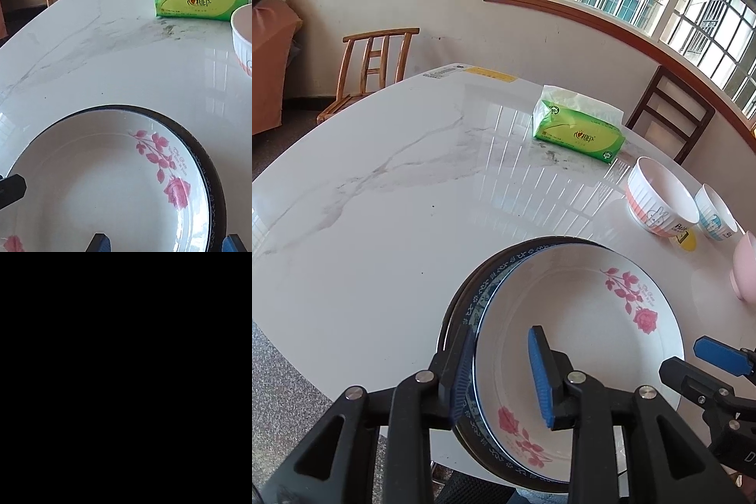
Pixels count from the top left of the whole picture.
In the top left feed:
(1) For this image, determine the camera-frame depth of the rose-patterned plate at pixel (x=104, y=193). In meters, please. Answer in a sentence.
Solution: The z-distance from the camera to the rose-patterned plate at pixel (x=104, y=193) is 0.186 m.
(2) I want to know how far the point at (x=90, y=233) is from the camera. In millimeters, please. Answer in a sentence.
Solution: The range from the camera to the point at (x=90, y=233) is 174 mm.
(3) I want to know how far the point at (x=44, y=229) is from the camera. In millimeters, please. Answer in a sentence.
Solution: In camera coordinates, the point at (x=44, y=229) has a depth of 184 mm.
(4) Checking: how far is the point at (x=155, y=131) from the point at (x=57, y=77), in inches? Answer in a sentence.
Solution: The distance of the point at (x=155, y=131) from the point at (x=57, y=77) is about 7.9 in.
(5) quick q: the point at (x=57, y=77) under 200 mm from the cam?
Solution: no
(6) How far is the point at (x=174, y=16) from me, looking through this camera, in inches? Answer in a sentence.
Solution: Along the camera's viewing axis, the point at (x=174, y=16) is 12.9 in out.
